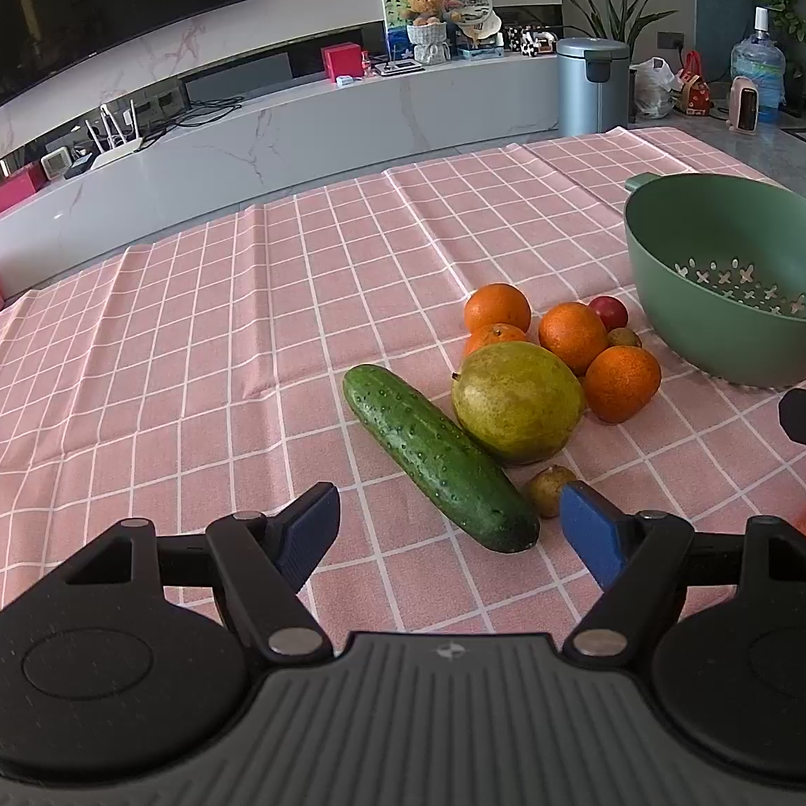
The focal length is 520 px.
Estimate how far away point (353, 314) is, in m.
0.40
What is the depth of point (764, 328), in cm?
24.0
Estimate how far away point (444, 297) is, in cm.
40.7
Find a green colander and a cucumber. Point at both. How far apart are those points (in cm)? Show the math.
Green colander: pixel (754, 283), depth ≈ 38.1 cm
Cucumber: pixel (453, 472), depth ≈ 24.7 cm
Offset in the image plane ≈ 28.3 cm
Depth offset = 38.1 − 24.7 = 13.4 cm
Straight-line distance = √(offset in the image plane² + depth offset²) = √(28.3² + 13.4²) = 31.3 cm
